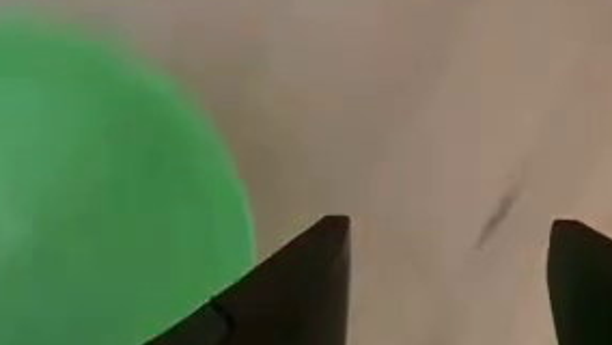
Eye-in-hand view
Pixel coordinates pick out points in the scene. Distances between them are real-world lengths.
Q: How much distance lies between the point at (289,9) and the point at (220,184), point to point?
A: The distance of the point at (289,9) from the point at (220,184) is about 58 millimeters.
Q: If I'm looking through this camera, how far away is the point at (220,184)?
A: The depth at the point at (220,184) is 219 millimeters.
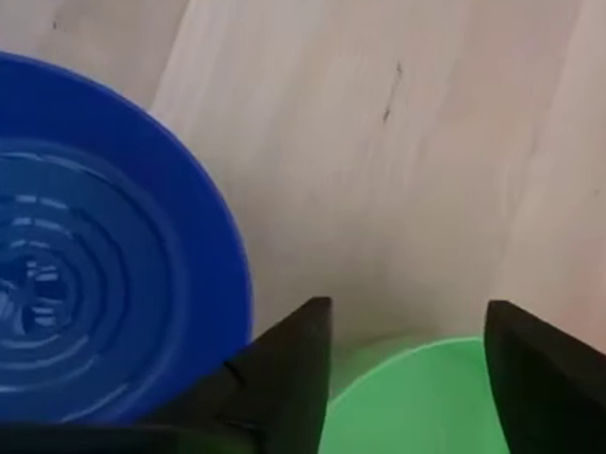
Q: How much distance lies between the point at (298,271) and the point at (357,113), point to point?
A: The distance of the point at (298,271) from the point at (357,113) is about 59 millimeters.
Q: If I'm looking through this camera, how far away is the point at (357,113)?
A: The depth at the point at (357,113) is 186 millimeters.
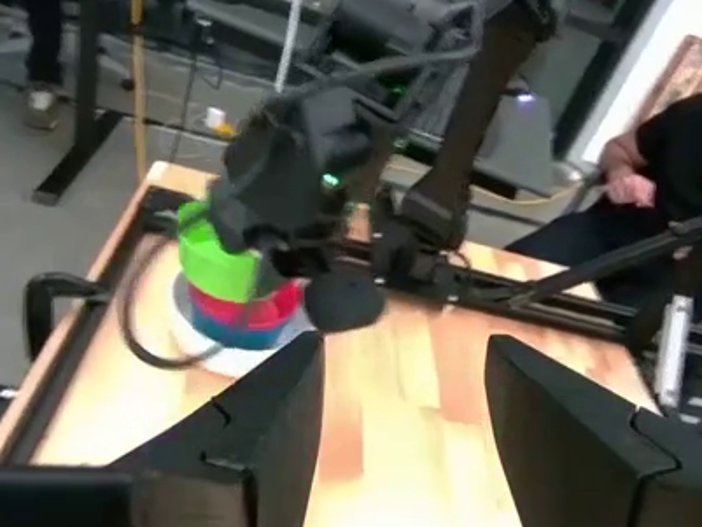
Q: How much distance lies between the point at (620,2) and the point at (477,370), point to point?
A: The distance of the point at (620,2) from the point at (477,370) is about 3390 millimeters.
Q: If I'm looking through this camera, how far away is the point at (477,370)?
A: The depth at the point at (477,370) is 720 millimeters.
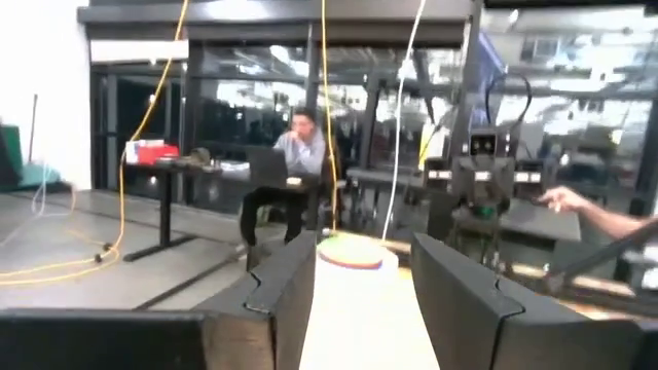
Q: How much distance lies between the point at (227,86) and the point at (26,82), point to point?
A: The distance of the point at (227,86) from the point at (26,82) is about 2432 millimeters.
Q: If I'm looking through this camera, how far away is the point at (26,82)?
A: The depth at the point at (26,82) is 3966 millimeters.
